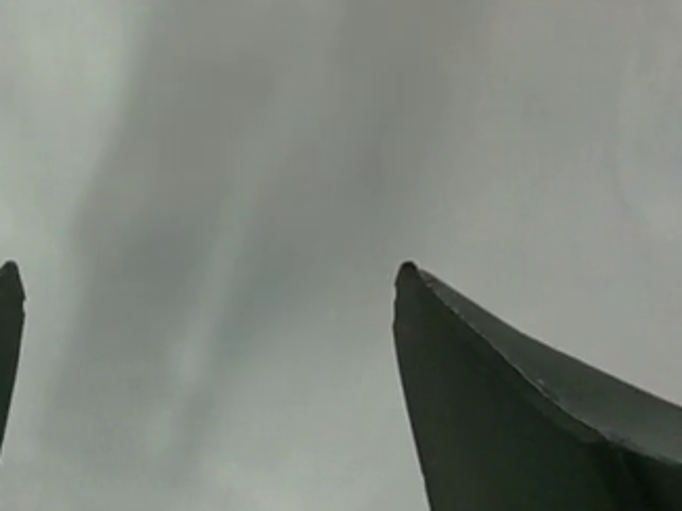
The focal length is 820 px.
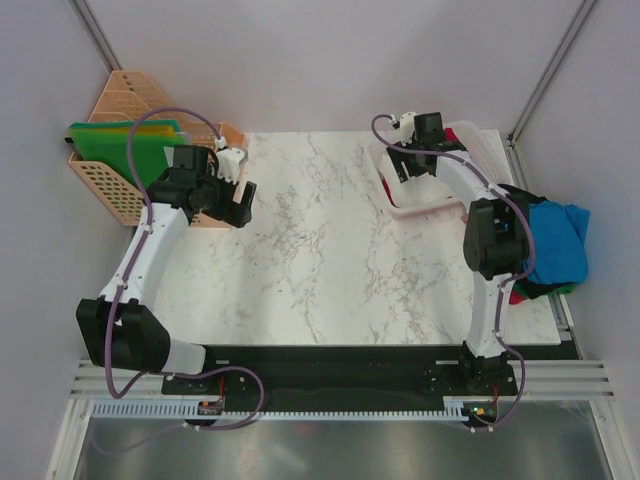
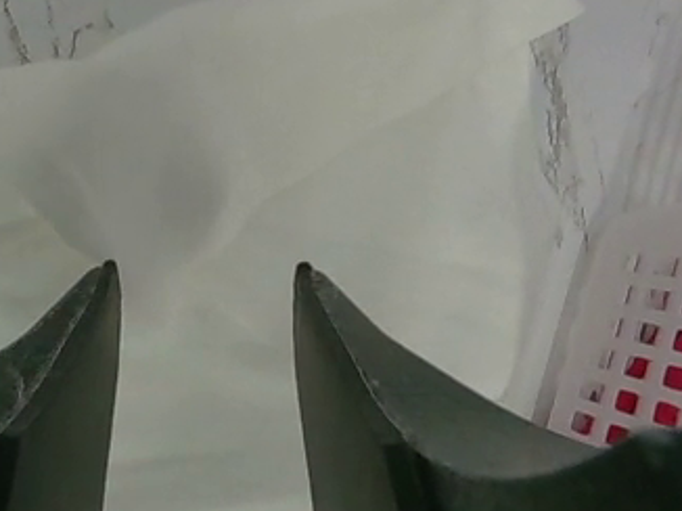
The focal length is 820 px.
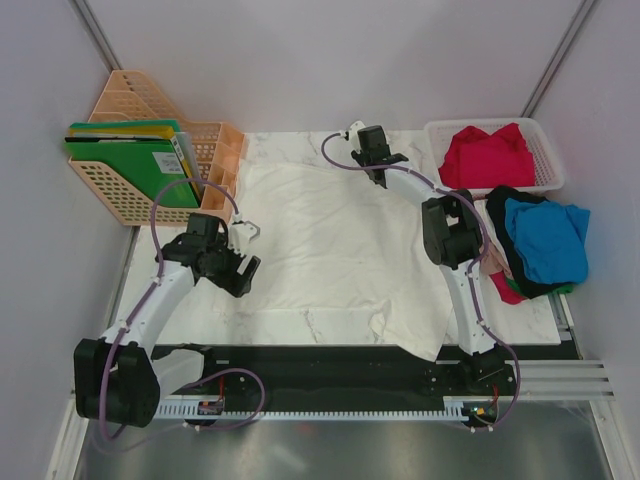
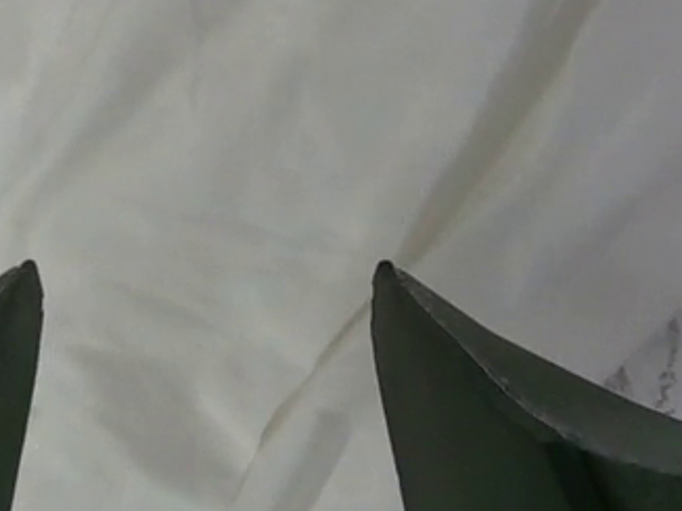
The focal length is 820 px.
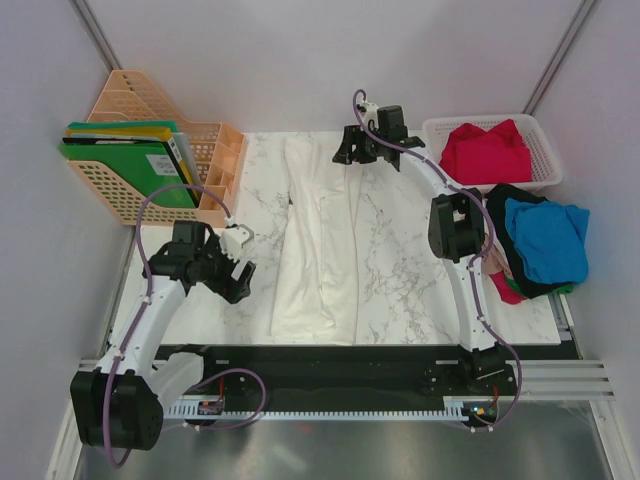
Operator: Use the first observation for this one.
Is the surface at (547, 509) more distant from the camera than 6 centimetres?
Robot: Yes.
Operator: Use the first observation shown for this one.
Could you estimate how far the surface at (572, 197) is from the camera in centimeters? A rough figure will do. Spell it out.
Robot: Twenty-two centimetres.
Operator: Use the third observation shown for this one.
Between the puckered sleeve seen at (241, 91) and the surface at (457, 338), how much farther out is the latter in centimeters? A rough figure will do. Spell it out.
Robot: Six centimetres.
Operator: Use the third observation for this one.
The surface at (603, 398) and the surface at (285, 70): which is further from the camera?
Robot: The surface at (603, 398).
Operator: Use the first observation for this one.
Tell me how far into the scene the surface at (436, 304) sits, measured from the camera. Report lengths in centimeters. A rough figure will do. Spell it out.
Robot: Thirteen centimetres.
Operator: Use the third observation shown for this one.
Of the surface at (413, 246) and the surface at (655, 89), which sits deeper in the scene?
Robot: The surface at (655, 89).
